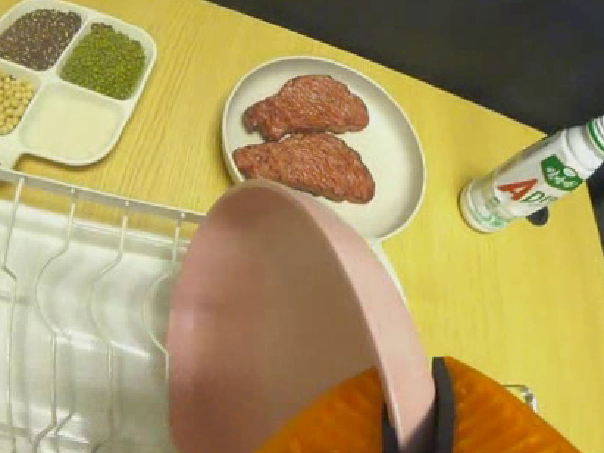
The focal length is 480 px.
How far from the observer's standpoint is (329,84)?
0.480 meters

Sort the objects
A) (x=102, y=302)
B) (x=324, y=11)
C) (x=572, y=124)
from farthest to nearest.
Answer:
(x=572, y=124)
(x=324, y=11)
(x=102, y=302)

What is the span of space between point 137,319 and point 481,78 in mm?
537

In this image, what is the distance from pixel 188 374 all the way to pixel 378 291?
0.177 meters

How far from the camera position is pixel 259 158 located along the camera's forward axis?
0.405 m

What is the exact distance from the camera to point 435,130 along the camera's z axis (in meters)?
0.558

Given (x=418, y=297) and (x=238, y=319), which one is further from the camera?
(x=418, y=297)

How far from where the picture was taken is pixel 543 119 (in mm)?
655

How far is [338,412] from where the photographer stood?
0.117m

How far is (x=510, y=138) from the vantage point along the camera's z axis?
2.006 feet

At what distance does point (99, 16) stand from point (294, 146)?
254mm

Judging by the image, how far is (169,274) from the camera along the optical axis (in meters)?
0.350

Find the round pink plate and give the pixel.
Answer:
(266,331)

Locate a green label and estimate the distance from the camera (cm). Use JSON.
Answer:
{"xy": [538, 174], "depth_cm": 39.8}

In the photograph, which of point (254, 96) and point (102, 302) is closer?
point (102, 302)

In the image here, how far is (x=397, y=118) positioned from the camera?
49.1 centimetres

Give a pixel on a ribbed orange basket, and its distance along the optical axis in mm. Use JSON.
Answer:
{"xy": [494, 450], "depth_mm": 90}

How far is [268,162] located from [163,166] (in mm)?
90

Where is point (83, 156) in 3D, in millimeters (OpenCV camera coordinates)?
(-178, -57, 355)

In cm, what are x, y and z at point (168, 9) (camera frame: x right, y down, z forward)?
(-16.2, -26.4, 47.2)
